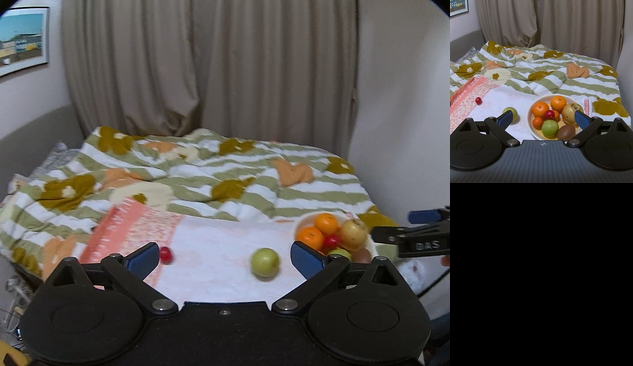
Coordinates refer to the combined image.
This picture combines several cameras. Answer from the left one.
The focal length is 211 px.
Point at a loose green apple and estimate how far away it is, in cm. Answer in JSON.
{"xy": [265, 261], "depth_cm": 35.0}
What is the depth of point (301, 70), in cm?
115.5
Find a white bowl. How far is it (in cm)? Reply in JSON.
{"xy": [298, 225], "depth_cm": 44.0}
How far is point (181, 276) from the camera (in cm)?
37.1
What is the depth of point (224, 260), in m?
0.404
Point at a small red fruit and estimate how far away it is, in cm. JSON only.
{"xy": [166, 255], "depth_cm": 38.8}
